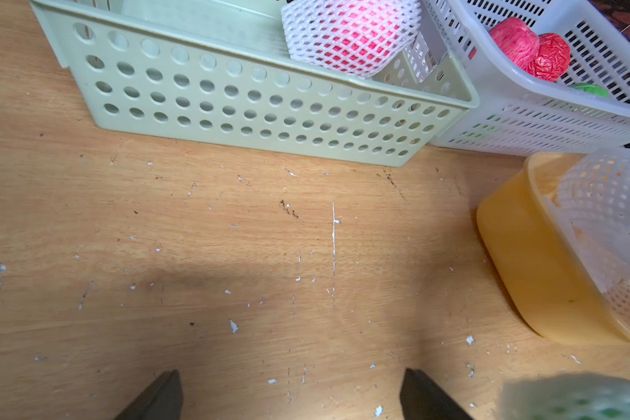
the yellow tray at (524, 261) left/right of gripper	Right
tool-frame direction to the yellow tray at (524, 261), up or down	Down
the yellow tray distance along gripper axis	12.9 cm
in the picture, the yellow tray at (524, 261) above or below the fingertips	Above
